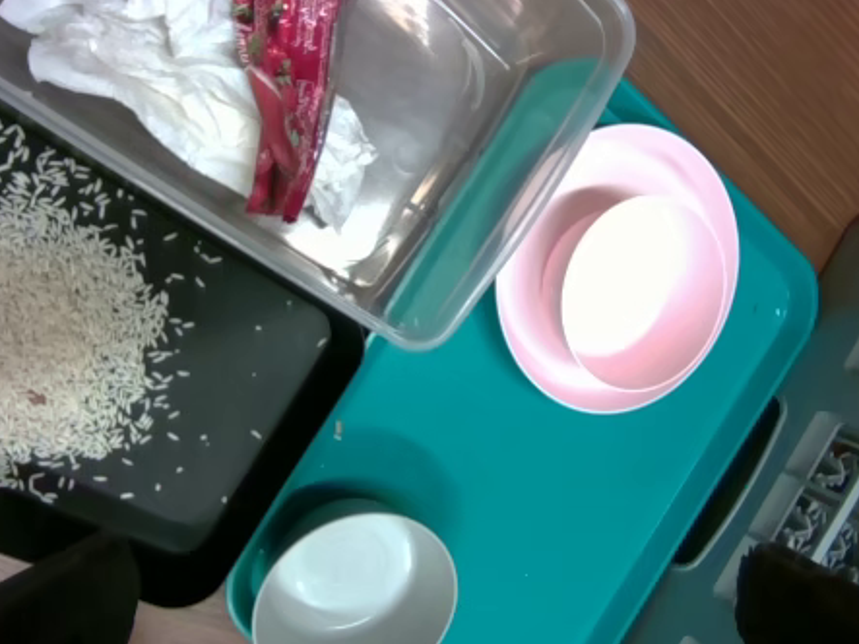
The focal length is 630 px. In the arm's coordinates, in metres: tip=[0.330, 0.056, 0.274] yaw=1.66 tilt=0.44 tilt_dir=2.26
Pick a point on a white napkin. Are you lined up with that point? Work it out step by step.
White napkin: pixel (134, 49)
Spot straight below the gripper: (256, 303)
Gap right in the picture: about -0.051 m
Gap up in the picture: about 0.120 m
Picture right, in the arm's axes = (cos(yaw), sin(yaw)) = (cos(1.66), sin(1.66)) = (-0.089, 0.996)
Picture up, in the arm's axes = (-sin(yaw), cos(yaw)) = (-0.996, -0.089)
Move = gap right * picture right + gap up * picture up = -0.051 * (-0.089, 0.996) + 0.120 * (-0.996, -0.089) = (-0.115, -0.061) m
Goal = tip + move = (0.330, 0.056) + (-0.115, -0.061) = (0.215, -0.005) m
Length of the move = sqrt((-0.115)^2 + (-0.061)^2) = 0.130 m
Lined up (within 0.02 m)? 0.130 >= 0.02, so no
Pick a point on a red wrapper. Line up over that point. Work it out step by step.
Red wrapper: pixel (286, 20)
Spot straight below the gripper: (256, 303)
Gap right in the picture: about 0.014 m
Gap up in the picture: about 0.135 m
Picture right, in the arm's axes = (cos(yaw), sin(yaw)) = (cos(1.66), sin(1.66)) = (-0.089, 0.996)
Picture up, in the arm's axes = (-sin(yaw), cos(yaw)) = (-0.996, -0.089)
Move = gap right * picture right + gap up * picture up = 0.014 * (-0.089, 0.996) + 0.135 * (-0.996, -0.089) = (-0.136, 0.002) m
Goal = tip + move = (0.330, 0.056) + (-0.136, 0.002) = (0.194, 0.058) m
Length of the move = sqrt((-0.136)^2 + 0.002^2) = 0.136 m
Lined up before moving (within 0.02 m)? 0.136 >= 0.02, so no
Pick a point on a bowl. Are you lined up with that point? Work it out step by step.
Bowl: pixel (353, 610)
Spot straight below the gripper: (256, 303)
Gap right in the picture: about 0.051 m
Gap up in the picture: about -0.205 m
Picture right, in the arm's axes = (cos(yaw), sin(yaw)) = (cos(1.66), sin(1.66)) = (-0.089, 0.996)
Picture up, in the arm's axes = (-sin(yaw), cos(yaw)) = (-0.996, -0.089)
Move = gap right * picture right + gap up * picture up = 0.051 * (-0.089, 0.996) + (-0.205) * (-0.996, -0.089) = (0.200, 0.069) m
Goal = tip + move = (0.330, 0.056) + (0.200, 0.069) = (0.530, 0.125) m
Length of the move = sqrt(0.200^2 + 0.069^2) = 0.212 m
Lined up (within 0.02 m)? 0.212 >= 0.02, so no
